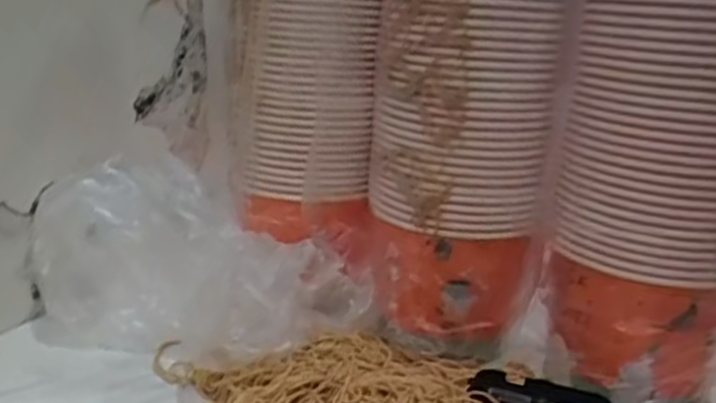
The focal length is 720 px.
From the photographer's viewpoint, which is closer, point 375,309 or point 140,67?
point 375,309

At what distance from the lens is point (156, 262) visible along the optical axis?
63.9 centimetres

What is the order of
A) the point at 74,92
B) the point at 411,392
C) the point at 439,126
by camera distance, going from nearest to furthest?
1. the point at 411,392
2. the point at 439,126
3. the point at 74,92

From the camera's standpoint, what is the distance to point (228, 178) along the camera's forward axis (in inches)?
28.36

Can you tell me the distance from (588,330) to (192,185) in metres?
0.39

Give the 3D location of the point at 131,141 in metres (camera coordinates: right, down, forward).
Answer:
(-0.249, -0.066, 0.793)

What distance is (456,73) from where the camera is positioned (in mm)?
571

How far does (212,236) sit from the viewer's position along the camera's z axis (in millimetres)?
664

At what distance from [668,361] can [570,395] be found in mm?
80

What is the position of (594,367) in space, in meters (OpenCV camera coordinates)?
(0.190, 0.133, 0.580)

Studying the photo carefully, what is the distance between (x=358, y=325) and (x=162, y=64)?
391mm

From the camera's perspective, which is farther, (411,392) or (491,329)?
(491,329)

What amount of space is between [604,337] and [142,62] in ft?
1.83

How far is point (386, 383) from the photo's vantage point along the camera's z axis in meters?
0.53

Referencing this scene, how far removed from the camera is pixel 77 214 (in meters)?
0.63

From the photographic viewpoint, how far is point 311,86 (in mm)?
663

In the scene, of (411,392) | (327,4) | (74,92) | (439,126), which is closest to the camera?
(411,392)

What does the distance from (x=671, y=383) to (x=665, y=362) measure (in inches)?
0.72

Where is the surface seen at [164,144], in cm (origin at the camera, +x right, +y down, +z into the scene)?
(-22.0, -6.4, 82.0)

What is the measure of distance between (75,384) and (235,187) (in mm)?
230

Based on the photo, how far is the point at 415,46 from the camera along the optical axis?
60.1 cm

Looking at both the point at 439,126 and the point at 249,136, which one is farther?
the point at 249,136

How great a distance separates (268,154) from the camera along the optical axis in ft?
2.27
